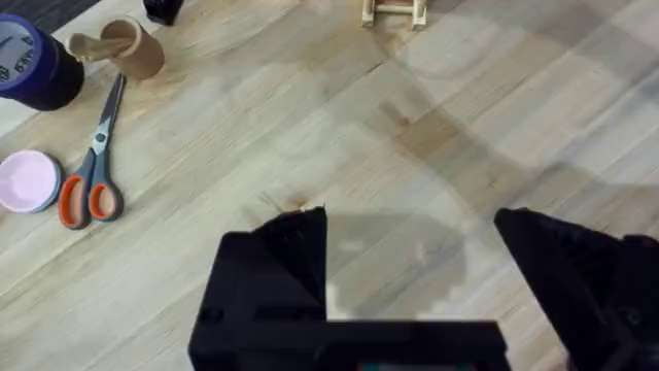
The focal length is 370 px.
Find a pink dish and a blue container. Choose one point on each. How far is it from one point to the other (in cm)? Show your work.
Pink dish: pixel (30, 181), depth ≈ 48.2 cm
Blue container: pixel (31, 62), depth ≈ 43.7 cm
Gap in the image plane ≈ 14.3 cm
Depth gap = 48.2 − 43.7 = 4.5 cm
Total distance = √(gap in the image plane² + depth gap²) = √(14.3² + 4.5²) = 15.0 cm
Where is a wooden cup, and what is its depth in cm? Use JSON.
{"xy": [129, 46], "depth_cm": 46.0}
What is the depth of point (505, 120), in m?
0.48
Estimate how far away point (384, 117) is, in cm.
48.6
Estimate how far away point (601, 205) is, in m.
0.46
